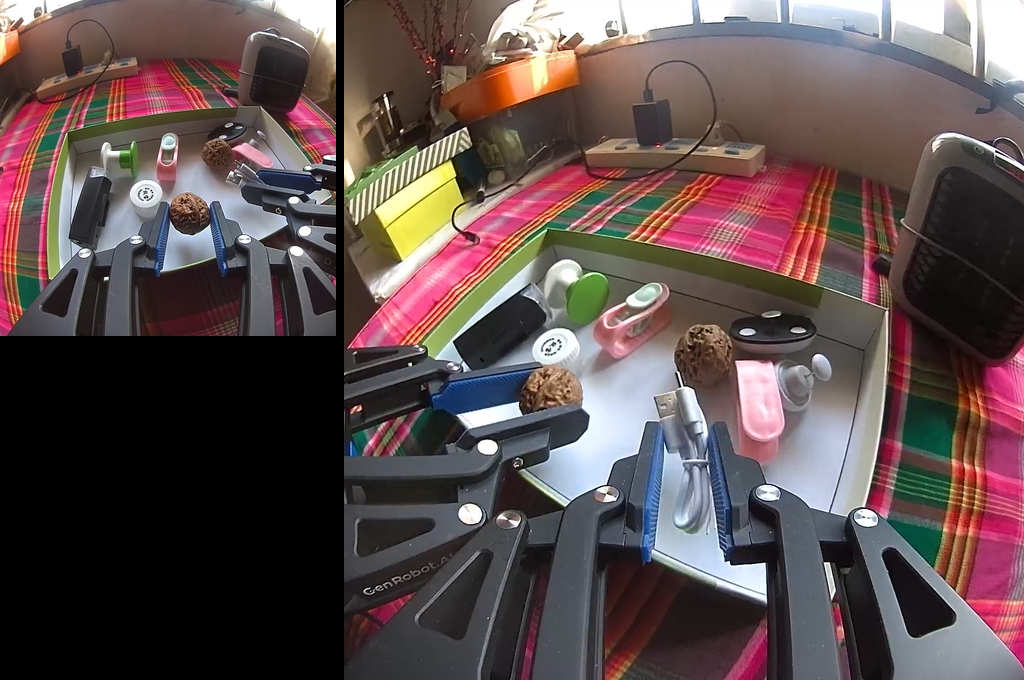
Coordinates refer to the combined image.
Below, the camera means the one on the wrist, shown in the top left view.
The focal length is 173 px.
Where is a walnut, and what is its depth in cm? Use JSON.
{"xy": [188, 216], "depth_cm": 10.4}
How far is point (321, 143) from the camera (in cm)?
23.8
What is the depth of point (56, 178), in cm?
11.5
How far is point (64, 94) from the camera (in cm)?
27.9
